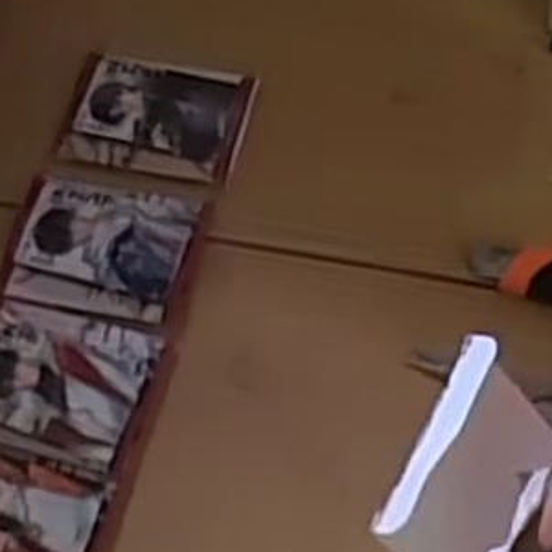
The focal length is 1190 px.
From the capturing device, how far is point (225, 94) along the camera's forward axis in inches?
26.93

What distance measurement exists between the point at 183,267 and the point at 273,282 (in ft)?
0.163

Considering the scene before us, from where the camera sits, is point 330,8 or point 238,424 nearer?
point 238,424

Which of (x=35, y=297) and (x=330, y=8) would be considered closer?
(x=35, y=297)

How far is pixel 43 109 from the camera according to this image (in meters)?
0.718

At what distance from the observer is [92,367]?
608mm

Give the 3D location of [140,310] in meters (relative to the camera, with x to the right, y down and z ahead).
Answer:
(-0.071, 0.017, 0.632)

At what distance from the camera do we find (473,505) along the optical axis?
0.475 m

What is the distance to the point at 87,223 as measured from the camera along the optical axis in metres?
0.644

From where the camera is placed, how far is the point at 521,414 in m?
0.481

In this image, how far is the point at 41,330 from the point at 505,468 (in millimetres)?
260

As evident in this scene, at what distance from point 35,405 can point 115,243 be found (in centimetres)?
9.5

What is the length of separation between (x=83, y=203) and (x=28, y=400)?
11.2cm

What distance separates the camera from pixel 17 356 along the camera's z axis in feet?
2.012

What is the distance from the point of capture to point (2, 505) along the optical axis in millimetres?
583

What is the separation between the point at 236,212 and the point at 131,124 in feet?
0.258

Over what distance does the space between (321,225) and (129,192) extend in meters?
0.109

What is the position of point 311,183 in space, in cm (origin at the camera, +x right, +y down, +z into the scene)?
(2.0, -5.3, 67.0)

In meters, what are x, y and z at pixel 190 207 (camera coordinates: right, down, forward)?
(-0.047, -0.038, 0.654)

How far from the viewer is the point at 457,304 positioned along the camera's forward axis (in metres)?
0.635

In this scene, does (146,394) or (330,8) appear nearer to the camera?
(146,394)
